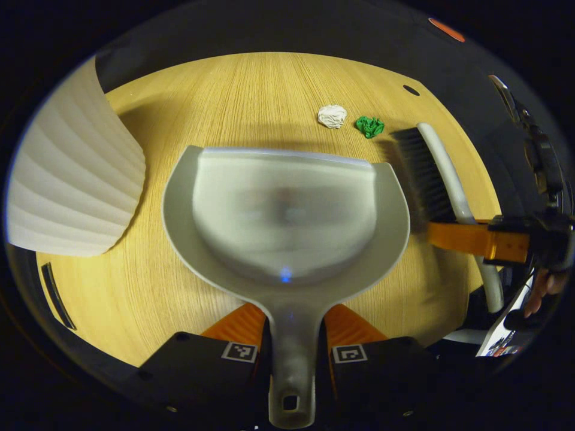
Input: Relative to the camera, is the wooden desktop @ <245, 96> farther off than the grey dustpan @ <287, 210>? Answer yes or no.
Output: yes
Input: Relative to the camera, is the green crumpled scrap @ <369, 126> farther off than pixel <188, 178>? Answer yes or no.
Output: yes
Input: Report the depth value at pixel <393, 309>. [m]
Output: Its depth is about 0.186 m.
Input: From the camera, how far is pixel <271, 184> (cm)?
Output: Estimated at 16.6 cm.
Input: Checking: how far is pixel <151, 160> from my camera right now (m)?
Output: Estimated at 0.208 m.
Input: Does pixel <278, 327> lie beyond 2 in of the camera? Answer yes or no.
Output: yes
